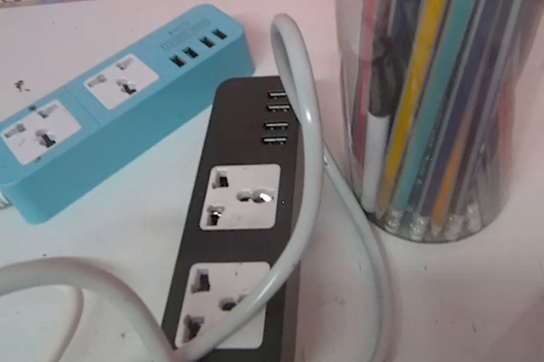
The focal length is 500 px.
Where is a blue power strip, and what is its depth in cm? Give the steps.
Location: (82, 131)
Edge pixels: (94, 68), (147, 149)
Size in pixels = sqrt((147 - 94)^2 + (149 - 68)^2) = 97 px
True size: about 5.8 cm
Depth = focal length * true size / size in pixels = 500 * 5.8 / 97 = 29.9 cm
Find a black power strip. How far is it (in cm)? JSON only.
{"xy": [251, 168], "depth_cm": 24.2}
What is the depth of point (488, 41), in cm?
16.1
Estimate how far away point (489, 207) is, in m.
0.229
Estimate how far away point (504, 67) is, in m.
0.170
